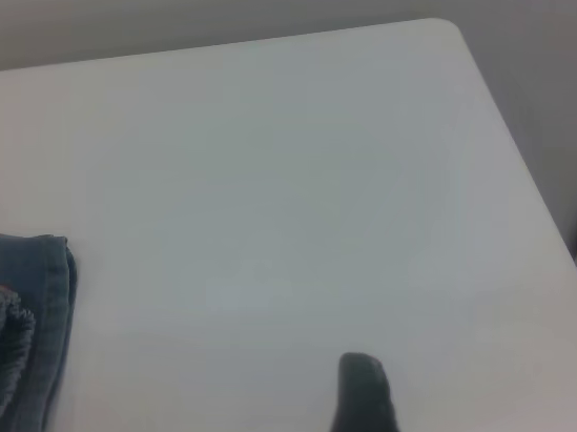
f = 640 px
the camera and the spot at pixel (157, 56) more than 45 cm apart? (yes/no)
yes
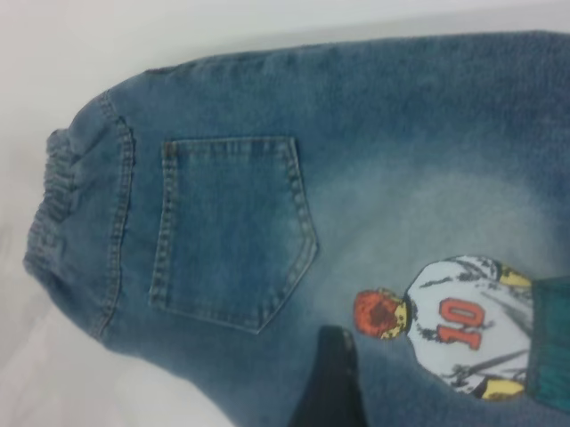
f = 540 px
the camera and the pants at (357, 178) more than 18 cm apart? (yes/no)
yes
